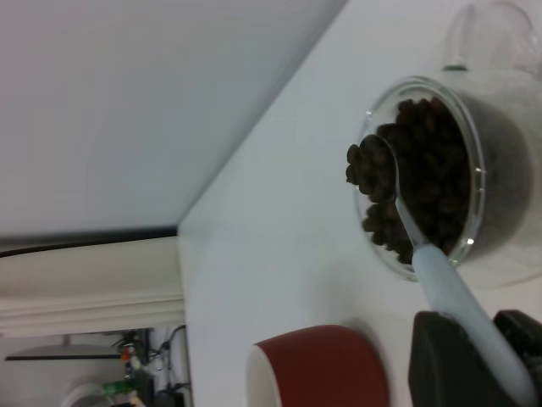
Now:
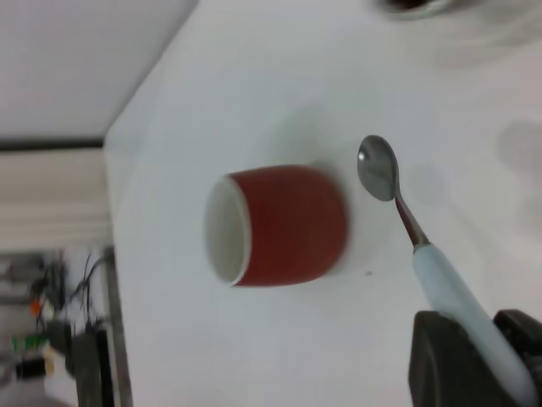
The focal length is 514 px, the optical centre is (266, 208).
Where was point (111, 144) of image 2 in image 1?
[184, 233]
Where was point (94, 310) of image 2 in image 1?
[174, 373]
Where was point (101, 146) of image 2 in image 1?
[175, 234]
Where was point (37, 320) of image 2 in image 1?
[127, 366]
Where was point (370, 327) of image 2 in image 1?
out of view
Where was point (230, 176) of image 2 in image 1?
[261, 346]
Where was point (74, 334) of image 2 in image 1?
[156, 389]
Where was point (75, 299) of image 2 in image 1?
[158, 358]
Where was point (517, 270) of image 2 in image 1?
out of view
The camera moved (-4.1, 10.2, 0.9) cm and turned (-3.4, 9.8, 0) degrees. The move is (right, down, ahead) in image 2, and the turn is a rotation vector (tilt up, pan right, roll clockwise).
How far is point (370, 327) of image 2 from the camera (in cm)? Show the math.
In image 1: out of view, so can't triangulate
Depth by eye ≈ 37.5 cm
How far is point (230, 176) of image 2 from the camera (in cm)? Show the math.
In image 1: (261, 346)
Lens distortion: small
With the camera's turn undone = (261, 346) rotated by (3.4, -9.8, 0) degrees = (173, 316)
Disparity in y = 316 - 176 = 140 px
Pixels from centre = 316 - 208 = 108 px
Depth = (focal length * move down - pixels from centre * move ahead) / disparity = (514 * 10.2 - 108 * 0.9) / 140 = (5242.8 - 97.2) / 140 = 5145.6 / 140 = 36.8 cm
